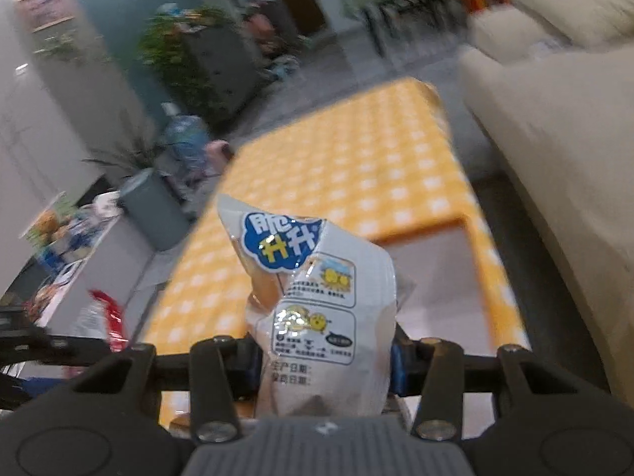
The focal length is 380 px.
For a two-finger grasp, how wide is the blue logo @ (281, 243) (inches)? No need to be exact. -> 1 inch
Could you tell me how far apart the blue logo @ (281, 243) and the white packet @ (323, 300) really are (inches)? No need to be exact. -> 1 inch
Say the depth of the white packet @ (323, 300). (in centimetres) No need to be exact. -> 11 centimetres
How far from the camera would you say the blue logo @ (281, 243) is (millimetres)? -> 132 millimetres
